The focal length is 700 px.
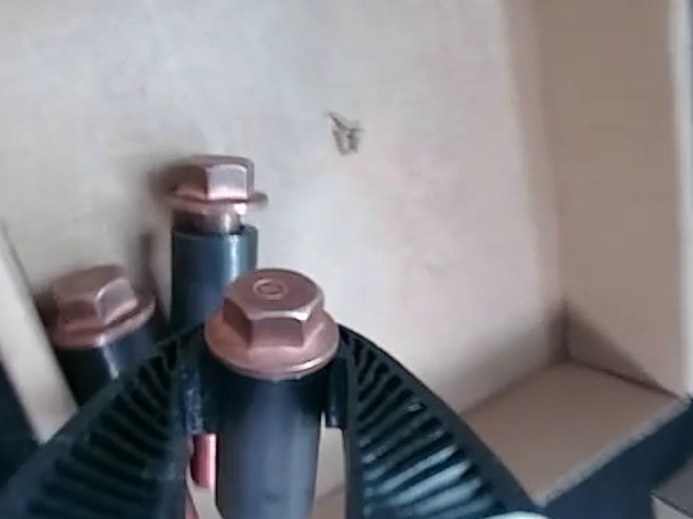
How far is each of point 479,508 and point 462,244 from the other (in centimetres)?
14.7

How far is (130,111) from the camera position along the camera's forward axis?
162 millimetres

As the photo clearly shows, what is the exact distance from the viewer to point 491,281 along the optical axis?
24.2 centimetres

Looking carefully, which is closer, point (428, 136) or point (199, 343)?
point (199, 343)

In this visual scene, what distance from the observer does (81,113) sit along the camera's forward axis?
0.155 meters

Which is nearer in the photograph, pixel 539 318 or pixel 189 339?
pixel 189 339

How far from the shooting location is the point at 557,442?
0.229m

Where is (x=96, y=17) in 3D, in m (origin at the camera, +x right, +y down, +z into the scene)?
(-0.056, -0.055, 0.153)

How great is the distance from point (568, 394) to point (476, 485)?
6.65 inches

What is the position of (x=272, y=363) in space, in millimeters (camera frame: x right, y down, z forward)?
(-12, 17, 113)

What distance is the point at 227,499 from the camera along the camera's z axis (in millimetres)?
130

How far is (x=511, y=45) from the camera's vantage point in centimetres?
22.4

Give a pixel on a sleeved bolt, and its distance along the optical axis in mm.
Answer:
[269,433], 119 mm

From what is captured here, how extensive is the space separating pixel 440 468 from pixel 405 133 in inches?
5.18

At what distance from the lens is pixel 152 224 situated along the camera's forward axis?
6.71 inches

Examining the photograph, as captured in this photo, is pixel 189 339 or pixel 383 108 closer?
pixel 189 339

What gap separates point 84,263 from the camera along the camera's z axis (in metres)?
0.163

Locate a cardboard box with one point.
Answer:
(611, 96)

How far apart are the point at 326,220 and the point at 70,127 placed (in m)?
0.075
